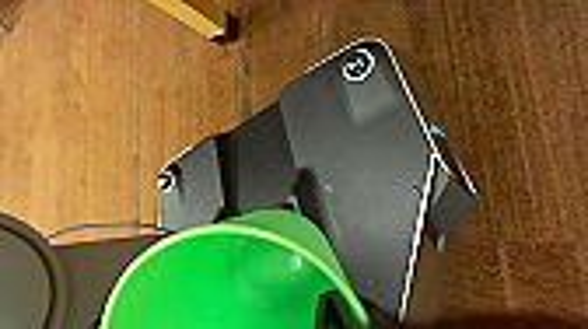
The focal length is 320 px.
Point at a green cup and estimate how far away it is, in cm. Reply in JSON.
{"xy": [243, 271], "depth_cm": 17.8}
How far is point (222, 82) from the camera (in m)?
1.09
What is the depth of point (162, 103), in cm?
126.1
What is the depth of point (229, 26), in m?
1.09
